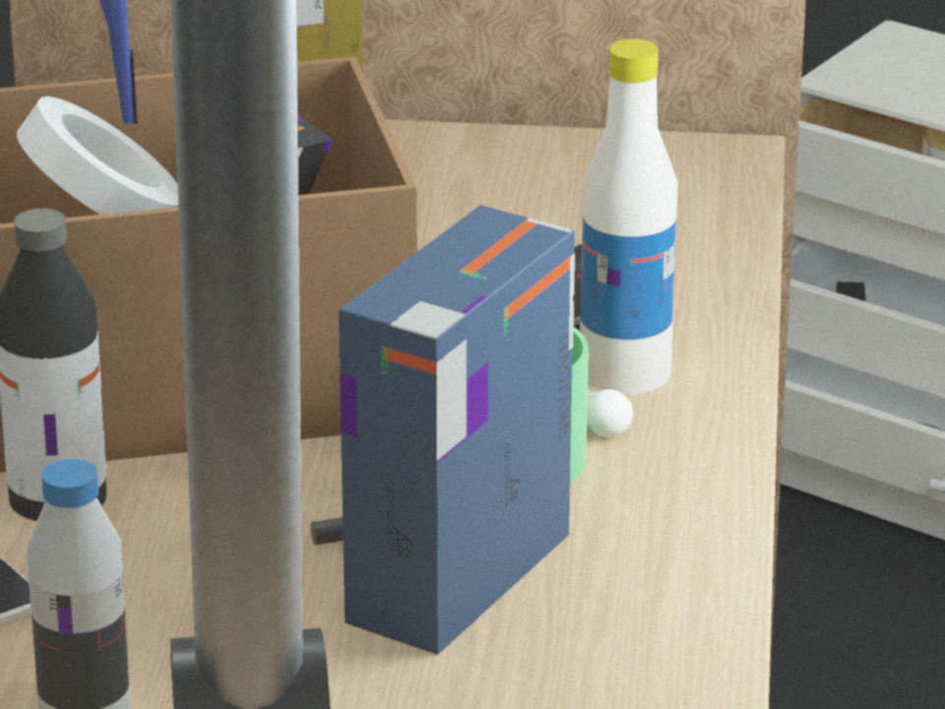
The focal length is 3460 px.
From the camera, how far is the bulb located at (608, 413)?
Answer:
218 centimetres
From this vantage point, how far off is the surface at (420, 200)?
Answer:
249 centimetres
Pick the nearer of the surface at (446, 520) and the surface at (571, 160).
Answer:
the surface at (446, 520)
